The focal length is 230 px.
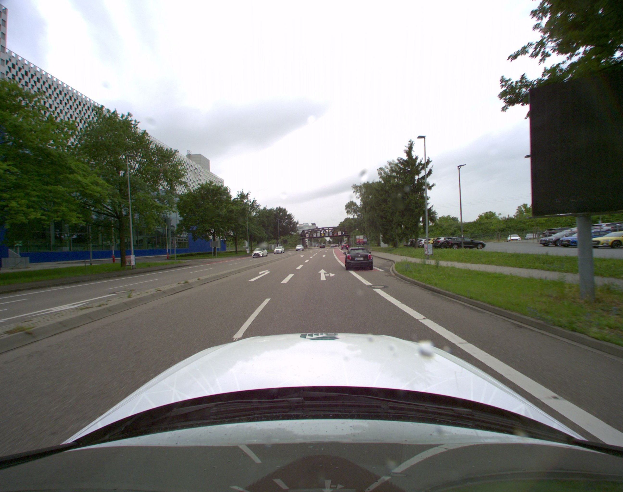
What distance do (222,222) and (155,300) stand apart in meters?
36.3

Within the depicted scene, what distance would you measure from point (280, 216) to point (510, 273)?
73.0 meters

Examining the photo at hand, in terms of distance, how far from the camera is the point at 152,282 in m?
11.6

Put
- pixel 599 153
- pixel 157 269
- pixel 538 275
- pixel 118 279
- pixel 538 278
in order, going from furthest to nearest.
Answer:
pixel 157 269, pixel 118 279, pixel 538 275, pixel 538 278, pixel 599 153

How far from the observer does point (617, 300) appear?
4.95 m

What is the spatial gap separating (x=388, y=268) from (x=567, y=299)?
9477mm

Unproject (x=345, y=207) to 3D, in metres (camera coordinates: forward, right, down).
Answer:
(65.38, 8.39, -10.15)

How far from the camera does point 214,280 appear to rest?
10524 mm

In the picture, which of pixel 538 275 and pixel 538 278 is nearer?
pixel 538 278

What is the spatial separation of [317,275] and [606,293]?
9.35 metres

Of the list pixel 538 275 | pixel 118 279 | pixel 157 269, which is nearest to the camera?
pixel 538 275

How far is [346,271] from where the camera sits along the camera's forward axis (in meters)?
13.2

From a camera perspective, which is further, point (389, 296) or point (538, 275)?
point (538, 275)

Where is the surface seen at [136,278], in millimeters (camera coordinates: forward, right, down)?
(14104, -10844, 2038)

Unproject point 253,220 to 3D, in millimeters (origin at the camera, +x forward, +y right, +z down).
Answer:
(55565, -14863, -5628)

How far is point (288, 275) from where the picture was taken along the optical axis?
11.9m

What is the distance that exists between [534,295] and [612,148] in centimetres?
329

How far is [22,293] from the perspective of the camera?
406 inches

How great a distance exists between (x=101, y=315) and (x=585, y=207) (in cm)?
1054

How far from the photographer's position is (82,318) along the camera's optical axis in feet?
15.8

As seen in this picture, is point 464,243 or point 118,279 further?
point 464,243

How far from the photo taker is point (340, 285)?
8.62m

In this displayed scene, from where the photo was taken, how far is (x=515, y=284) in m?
7.00
